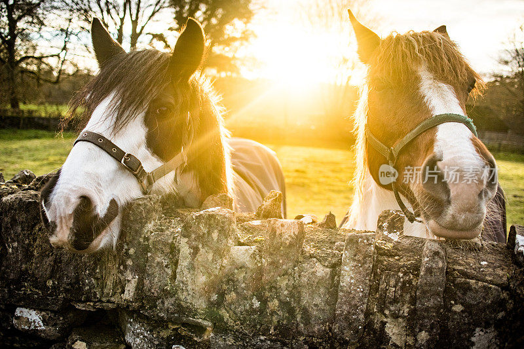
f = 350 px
The weathered stone block at column 281, row 272 measures 0.096 metres across.
From the look of it, the weathered stone block at column 281, row 272 is 1.128 metres from the camera.
The real-world length of the weathered stone block at column 281, row 272 comes to approximately 0.360 metres.
